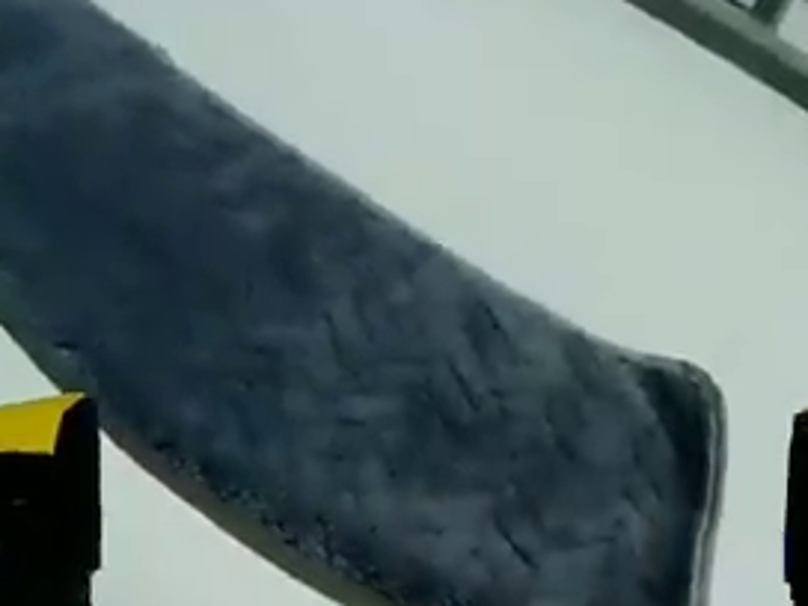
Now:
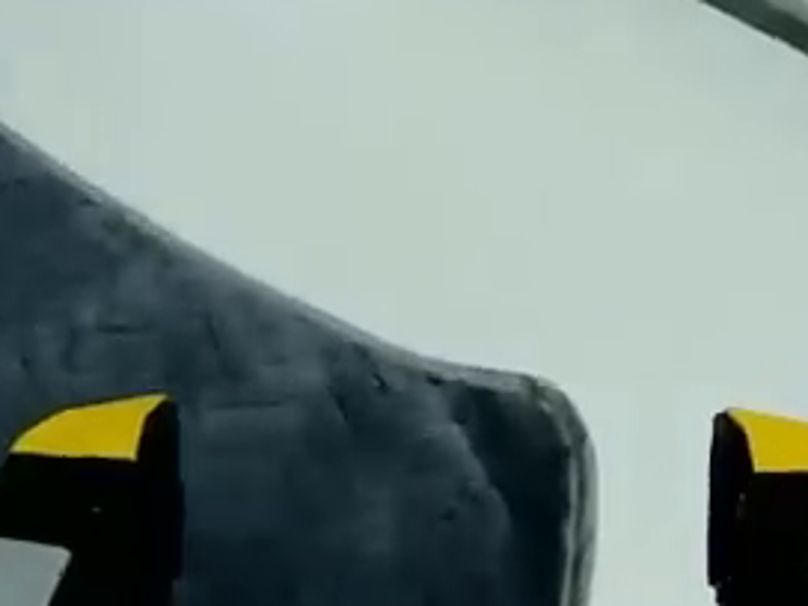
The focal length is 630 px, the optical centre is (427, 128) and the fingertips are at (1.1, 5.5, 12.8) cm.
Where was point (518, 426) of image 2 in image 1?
[677, 391]
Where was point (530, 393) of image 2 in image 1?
[684, 371]
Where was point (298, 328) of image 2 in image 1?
[540, 319]
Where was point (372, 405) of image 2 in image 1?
[591, 371]
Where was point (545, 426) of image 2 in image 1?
[694, 391]
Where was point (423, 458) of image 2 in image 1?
[620, 405]
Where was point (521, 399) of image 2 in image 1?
[678, 375]
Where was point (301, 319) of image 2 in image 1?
[540, 313]
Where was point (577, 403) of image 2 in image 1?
[714, 378]
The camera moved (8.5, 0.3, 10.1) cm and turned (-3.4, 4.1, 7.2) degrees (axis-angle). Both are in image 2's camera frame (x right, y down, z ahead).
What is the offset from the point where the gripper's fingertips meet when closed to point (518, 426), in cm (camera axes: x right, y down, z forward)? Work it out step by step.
Match in image 1: (677, 391)
Lens distortion: too large to triangulate
Estimated depth ≈ 17.5 cm
Right of the camera ≈ 2.8 cm
Down from the camera ≈ 9.1 cm
From the fingertips = (right, down, depth) − fingertips = (2.8, 9.1, 17.5) − (1.1, 5.5, 12.8) = (1.7, 3.6, 4.7) cm
Would the fingertips close on that exact spot? no
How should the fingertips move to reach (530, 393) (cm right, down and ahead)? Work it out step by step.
Match in image 1: (684, 371)
Lens distortion: too large to triangulate
Estimated depth ≈ 18.5 cm
Right of the camera ≈ 3.3 cm
Down from the camera ≈ 8.4 cm
From the fingertips = (right, down, depth) − fingertips = (3.3, 8.4, 18.5) − (1.1, 5.5, 12.8) = (2.2, 2.9, 5.7) cm
Would the fingertips close on that exact spot? no
